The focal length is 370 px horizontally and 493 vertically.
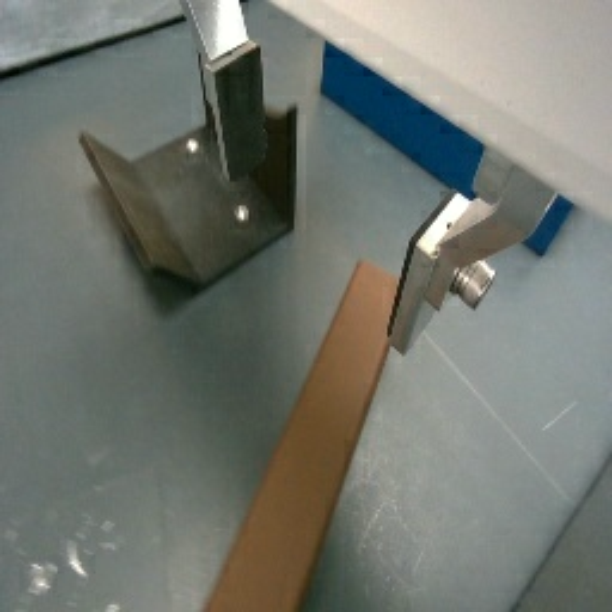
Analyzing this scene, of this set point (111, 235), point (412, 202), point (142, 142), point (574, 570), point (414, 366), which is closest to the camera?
point (574, 570)

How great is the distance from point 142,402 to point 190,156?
0.16 meters

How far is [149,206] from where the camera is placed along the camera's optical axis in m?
0.26

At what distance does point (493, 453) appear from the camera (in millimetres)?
203

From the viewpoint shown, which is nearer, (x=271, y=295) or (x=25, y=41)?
(x=271, y=295)

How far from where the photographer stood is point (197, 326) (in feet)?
0.77

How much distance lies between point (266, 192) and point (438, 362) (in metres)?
0.15

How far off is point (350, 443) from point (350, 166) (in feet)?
0.69

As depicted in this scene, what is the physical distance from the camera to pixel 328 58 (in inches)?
13.54

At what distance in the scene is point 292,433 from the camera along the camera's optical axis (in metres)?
0.15

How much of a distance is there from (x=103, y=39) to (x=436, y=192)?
36.2 centimetres

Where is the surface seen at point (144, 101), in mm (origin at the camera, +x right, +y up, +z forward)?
(-146, 146, 351)

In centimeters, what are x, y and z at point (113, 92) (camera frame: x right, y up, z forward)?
(-17.9, 15.5, 35.8)

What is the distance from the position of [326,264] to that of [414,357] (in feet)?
0.25

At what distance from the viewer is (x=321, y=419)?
0.518 ft

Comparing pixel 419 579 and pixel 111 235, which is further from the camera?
pixel 111 235

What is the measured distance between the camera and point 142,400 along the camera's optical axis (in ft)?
0.69

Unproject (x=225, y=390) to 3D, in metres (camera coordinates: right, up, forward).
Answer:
(-0.042, -0.037, 0.215)

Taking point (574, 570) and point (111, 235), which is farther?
point (111, 235)

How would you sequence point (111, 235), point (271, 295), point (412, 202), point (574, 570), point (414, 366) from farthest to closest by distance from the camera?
1. point (412, 202)
2. point (111, 235)
3. point (271, 295)
4. point (414, 366)
5. point (574, 570)

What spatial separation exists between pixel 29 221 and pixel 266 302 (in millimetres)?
185

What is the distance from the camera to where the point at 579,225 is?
29.2cm

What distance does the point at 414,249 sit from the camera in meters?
0.11
